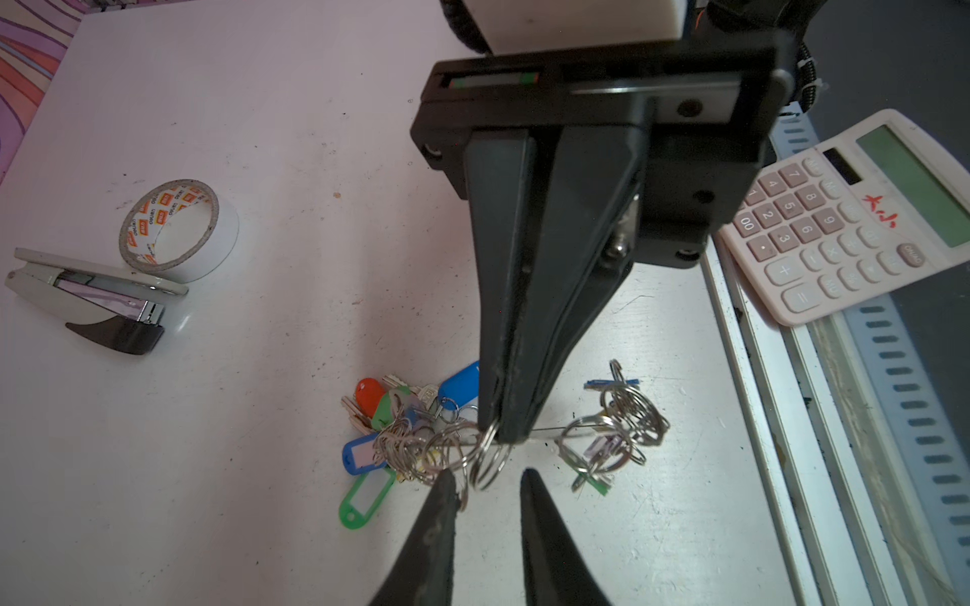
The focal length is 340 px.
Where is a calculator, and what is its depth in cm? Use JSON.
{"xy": [850, 221], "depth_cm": 25.8}
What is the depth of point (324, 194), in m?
0.333
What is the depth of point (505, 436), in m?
0.093
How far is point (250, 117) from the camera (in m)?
0.374
